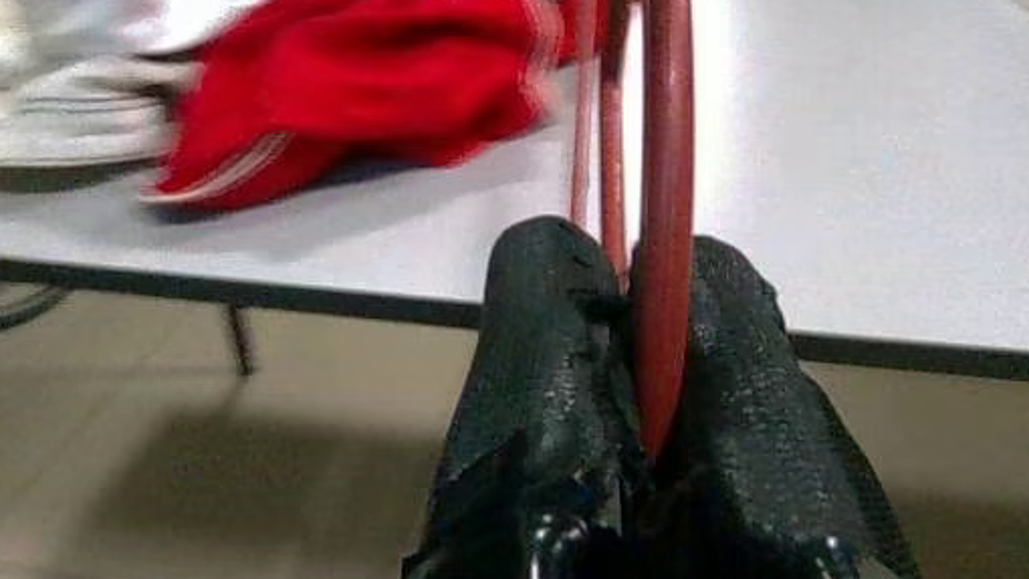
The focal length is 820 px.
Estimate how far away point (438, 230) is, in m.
0.36
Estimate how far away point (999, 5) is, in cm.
67.3
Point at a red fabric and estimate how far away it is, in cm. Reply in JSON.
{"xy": [386, 57], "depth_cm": 41.4}
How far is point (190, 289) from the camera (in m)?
0.33
